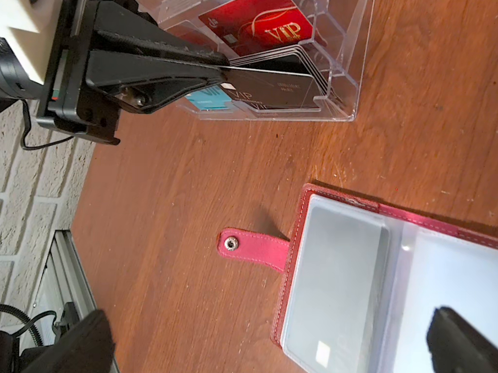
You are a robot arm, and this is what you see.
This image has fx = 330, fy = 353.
(1) Does shifting the gripper rightward move it toward the grey credit card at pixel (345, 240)?
[1] No
[2] Yes
Solution: [2]
(2) Does pushing the gripper 42 mm ahead make its fingertips overshoot the grey credit card?
[1] No
[2] Yes
Solution: [1]
